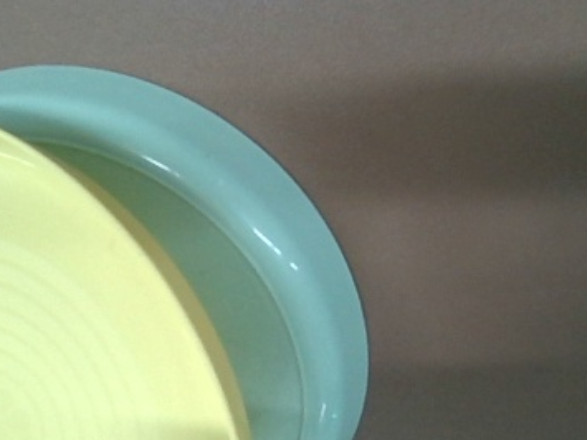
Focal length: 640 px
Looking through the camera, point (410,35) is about 17.1 centimetres away.
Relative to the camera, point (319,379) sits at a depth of 18.9 centimetres.
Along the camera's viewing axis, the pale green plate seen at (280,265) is 17.9 centimetres out.
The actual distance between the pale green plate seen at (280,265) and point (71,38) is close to 9.0 centimetres.
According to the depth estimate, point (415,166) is 18.1 centimetres from the camera.
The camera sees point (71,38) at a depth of 19.0 centimetres.
